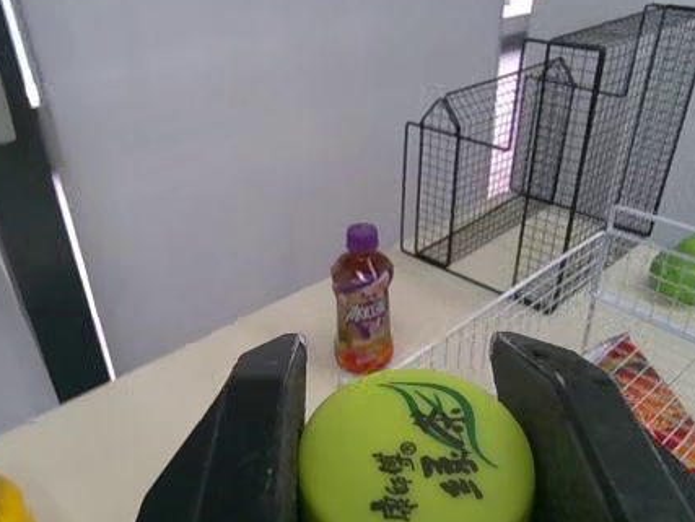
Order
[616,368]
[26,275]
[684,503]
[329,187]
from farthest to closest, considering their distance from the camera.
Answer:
[329,187] > [26,275] > [616,368] > [684,503]

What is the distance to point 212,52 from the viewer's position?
2.504 ft

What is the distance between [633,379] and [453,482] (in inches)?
17.32

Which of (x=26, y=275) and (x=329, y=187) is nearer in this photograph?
(x=26, y=275)

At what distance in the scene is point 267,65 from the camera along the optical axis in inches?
32.34

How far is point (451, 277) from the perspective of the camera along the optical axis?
0.811 m

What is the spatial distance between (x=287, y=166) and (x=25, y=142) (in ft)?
1.149

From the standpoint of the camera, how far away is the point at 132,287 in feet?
2.654

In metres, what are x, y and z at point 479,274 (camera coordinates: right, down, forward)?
(0.168, 0.017, 0.815)

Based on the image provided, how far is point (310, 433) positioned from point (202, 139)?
758 millimetres

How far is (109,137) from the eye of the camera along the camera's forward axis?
2.359 feet

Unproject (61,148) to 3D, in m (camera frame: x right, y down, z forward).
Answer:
(-0.308, -0.120, 0.686)

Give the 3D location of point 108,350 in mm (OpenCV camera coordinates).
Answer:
(-309, 116, 816)

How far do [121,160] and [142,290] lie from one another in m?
0.174

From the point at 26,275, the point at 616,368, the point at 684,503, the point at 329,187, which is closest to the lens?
the point at 684,503

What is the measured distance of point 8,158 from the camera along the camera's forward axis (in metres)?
0.643

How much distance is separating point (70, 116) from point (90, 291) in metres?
0.210

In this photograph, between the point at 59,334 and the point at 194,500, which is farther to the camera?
the point at 59,334

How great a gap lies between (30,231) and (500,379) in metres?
0.701

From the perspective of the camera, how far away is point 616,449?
0.216 feet

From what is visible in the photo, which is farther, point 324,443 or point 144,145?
point 144,145

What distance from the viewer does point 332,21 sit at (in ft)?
2.826

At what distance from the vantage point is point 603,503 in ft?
0.198
